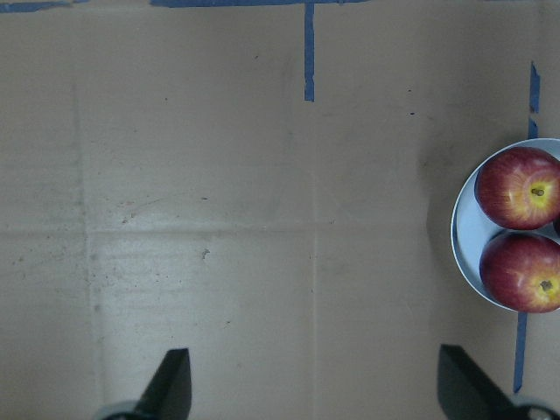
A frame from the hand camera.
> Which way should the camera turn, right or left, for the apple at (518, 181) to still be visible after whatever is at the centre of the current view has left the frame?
right
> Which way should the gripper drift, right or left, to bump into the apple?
right
